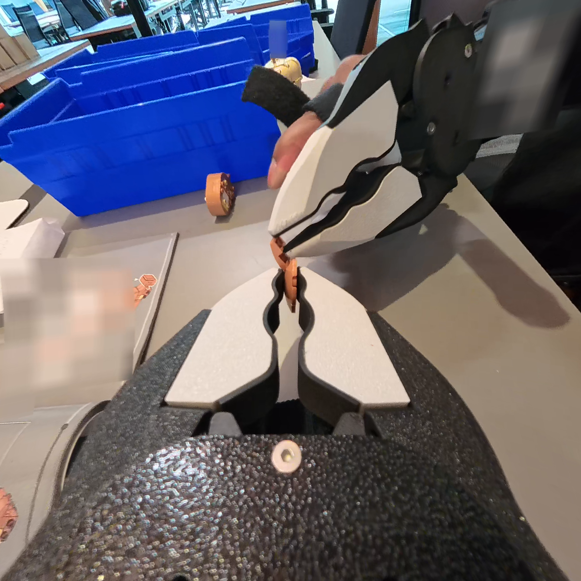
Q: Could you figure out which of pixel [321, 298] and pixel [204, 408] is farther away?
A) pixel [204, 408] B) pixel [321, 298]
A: B)
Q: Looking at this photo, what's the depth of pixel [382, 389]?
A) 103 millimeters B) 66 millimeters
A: B)
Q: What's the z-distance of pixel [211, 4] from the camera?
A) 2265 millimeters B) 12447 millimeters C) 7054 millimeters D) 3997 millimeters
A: D)
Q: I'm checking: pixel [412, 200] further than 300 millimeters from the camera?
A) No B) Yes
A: A)
